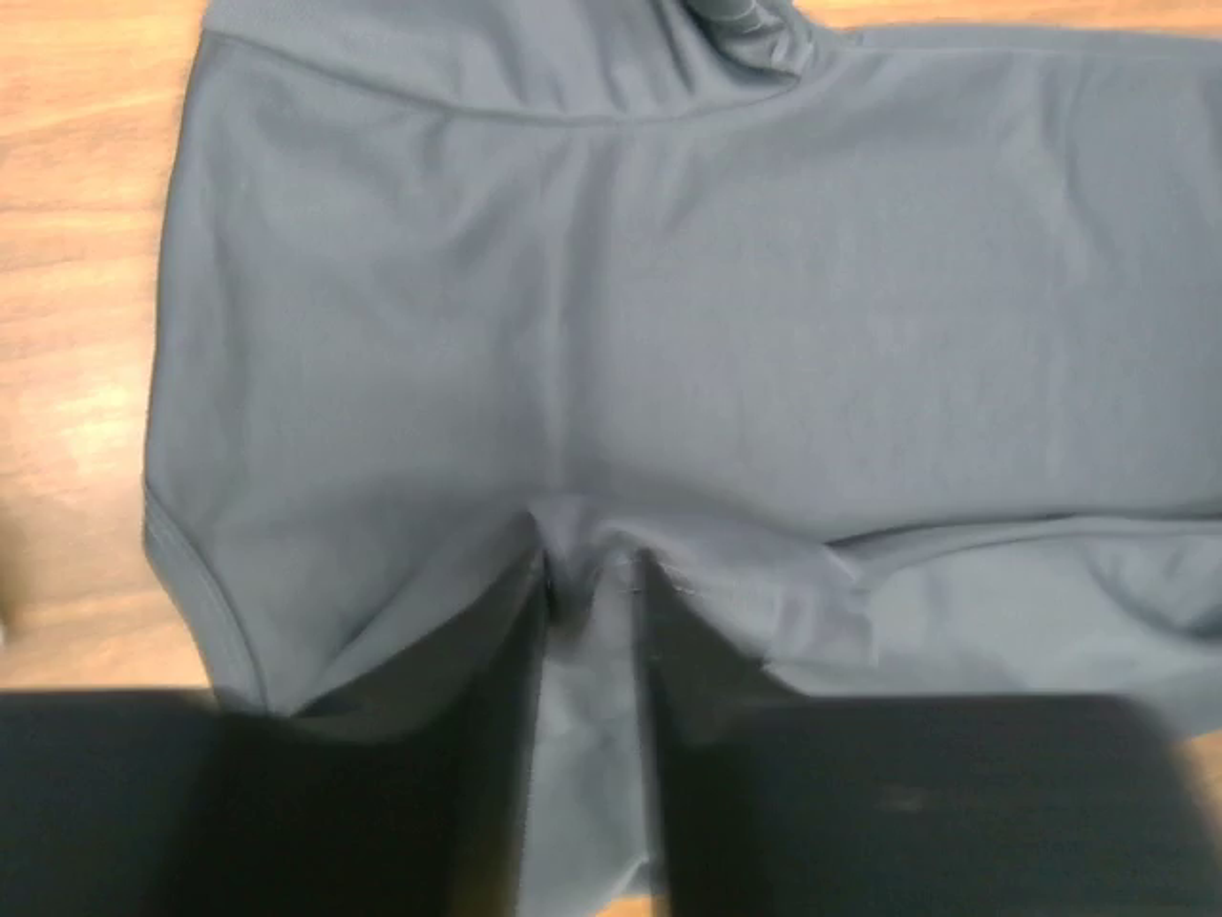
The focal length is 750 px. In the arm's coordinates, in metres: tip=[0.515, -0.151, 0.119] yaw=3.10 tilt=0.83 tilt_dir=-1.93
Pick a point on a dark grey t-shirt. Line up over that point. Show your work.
Dark grey t-shirt: pixel (837, 319)
Spot straight below the gripper: (500, 501)
Error right in the picture ≈ 0.122 m
Error up in the picture ≈ 0.060 m
Picture right, in the arm's axes = (cos(yaw), sin(yaw)) = (cos(3.10), sin(3.10)) = (-0.999, 0.042)
Picture up, in the arm's axes = (-sin(yaw), cos(yaw)) = (-0.042, -0.999)
Move = error right · picture right + error up · picture up = 0.122 · (-0.999, 0.042) + 0.060 · (-0.042, -0.999) = (-0.124, -0.055) m
New position = tip + move = (0.515, -0.151) + (-0.124, -0.055) = (0.391, -0.206) m
Distance to move = √((-0.124)² + (-0.055)²) = 0.136 m
Lined up before moving (within 0.02 m)? 0.136 ≥ 0.02, so no
